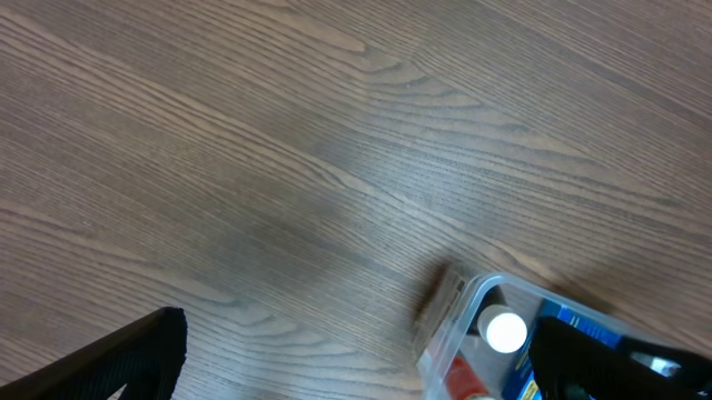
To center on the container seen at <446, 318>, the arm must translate right.
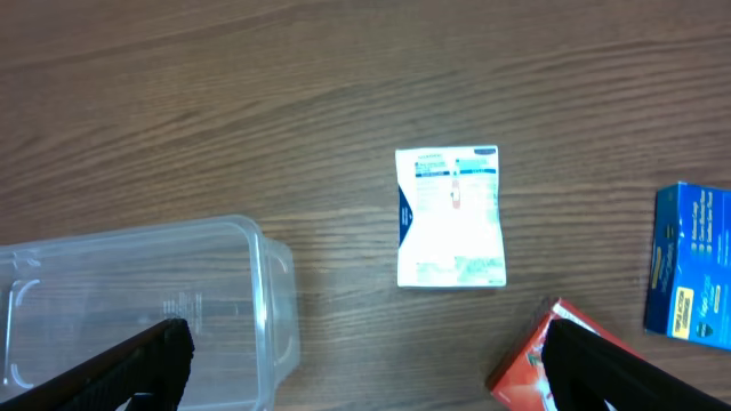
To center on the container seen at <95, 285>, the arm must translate left.
